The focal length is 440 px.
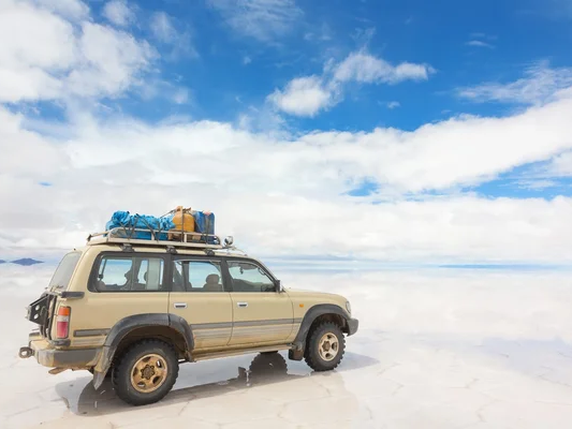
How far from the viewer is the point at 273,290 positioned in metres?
7.10

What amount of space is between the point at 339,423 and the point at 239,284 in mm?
2566

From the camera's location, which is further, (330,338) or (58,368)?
(330,338)

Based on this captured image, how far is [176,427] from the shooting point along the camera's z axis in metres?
4.93

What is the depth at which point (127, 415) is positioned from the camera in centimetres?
532

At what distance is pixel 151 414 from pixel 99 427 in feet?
1.97

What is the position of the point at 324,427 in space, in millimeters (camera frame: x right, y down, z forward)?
(425, 2340, 4851)

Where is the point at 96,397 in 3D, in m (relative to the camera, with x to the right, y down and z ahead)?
(-2.55, 2.46, 6.04)

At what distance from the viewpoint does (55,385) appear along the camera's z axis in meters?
6.58

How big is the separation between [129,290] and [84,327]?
70 centimetres

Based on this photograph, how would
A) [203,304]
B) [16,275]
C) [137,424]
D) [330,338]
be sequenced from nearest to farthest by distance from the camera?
[137,424] < [203,304] < [330,338] < [16,275]

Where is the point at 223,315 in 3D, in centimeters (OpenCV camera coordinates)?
(-89, 146, 639)

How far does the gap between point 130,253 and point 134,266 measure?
18cm

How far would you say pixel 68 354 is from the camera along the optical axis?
17.1 ft

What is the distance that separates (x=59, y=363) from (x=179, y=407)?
59.7 inches

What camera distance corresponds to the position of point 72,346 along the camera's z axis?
5.25 metres

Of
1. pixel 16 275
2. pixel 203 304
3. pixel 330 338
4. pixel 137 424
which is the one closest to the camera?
pixel 137 424

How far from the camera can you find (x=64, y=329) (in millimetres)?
5220

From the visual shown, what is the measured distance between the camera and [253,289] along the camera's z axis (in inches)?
272

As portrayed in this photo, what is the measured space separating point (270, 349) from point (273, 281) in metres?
1.04

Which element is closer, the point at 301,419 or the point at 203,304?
the point at 301,419

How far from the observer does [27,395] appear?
20.2 ft
